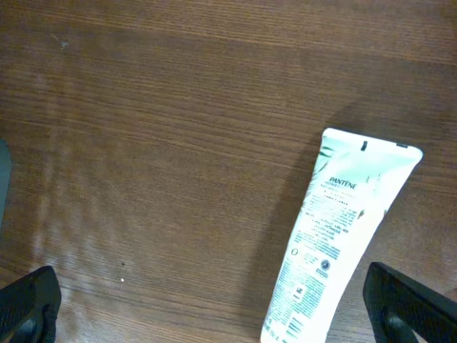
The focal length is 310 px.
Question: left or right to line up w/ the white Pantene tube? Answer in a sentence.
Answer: Pretty sure it's right.

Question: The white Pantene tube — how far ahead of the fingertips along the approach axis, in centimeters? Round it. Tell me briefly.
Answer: About 14 cm, forward only.

